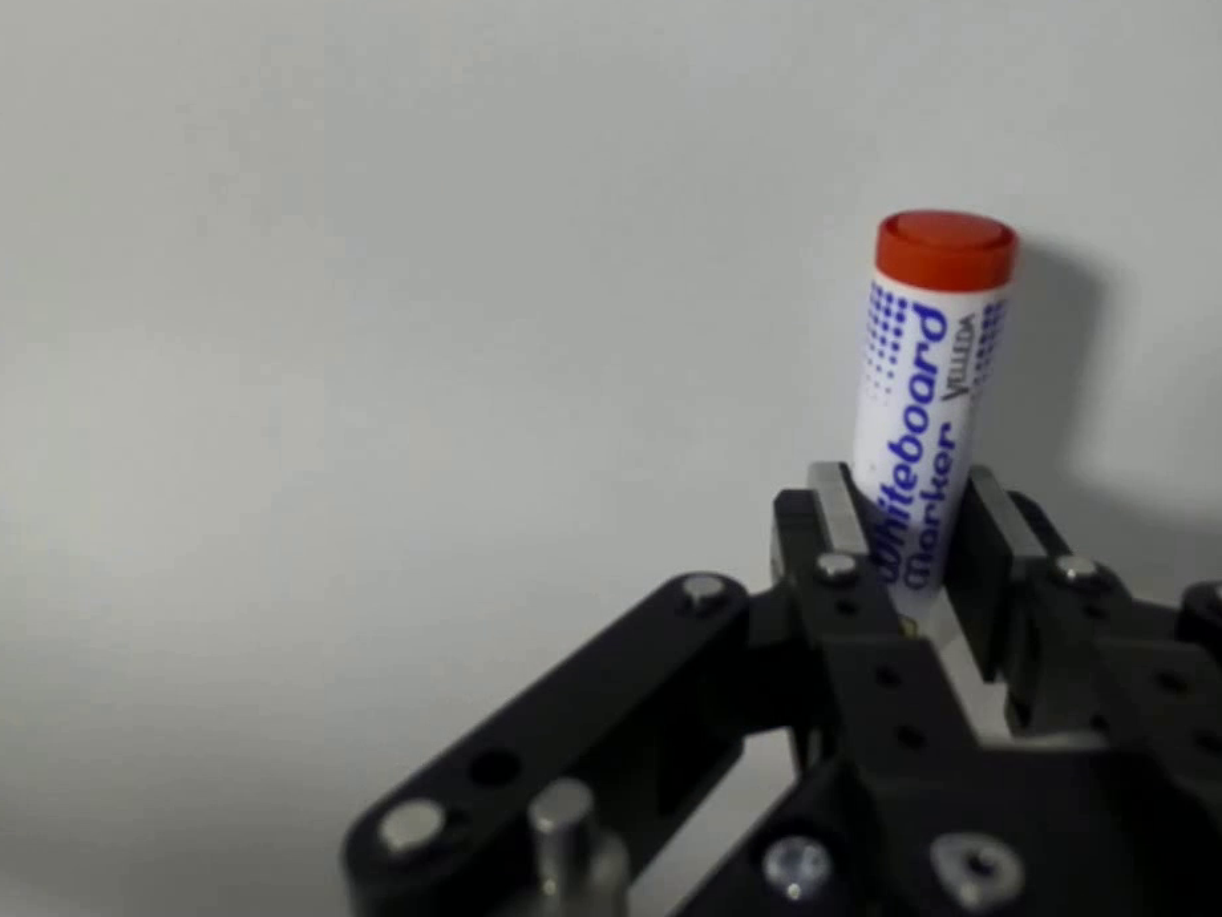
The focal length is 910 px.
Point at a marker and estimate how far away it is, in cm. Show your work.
Location: (926, 399)
Opposite edges: (857, 403), (973, 419)
Size in the image = sqrt((973 - 857)**2 + (419 - 403)**2) = 117 px
Actual size ~ 1.8 cm
Distance = focal length * actual size / size in the image = 910 * 1.8 / 117 = 14.0 cm
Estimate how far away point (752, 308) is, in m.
0.17
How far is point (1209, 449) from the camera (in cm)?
18.2
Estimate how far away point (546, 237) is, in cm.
15.9
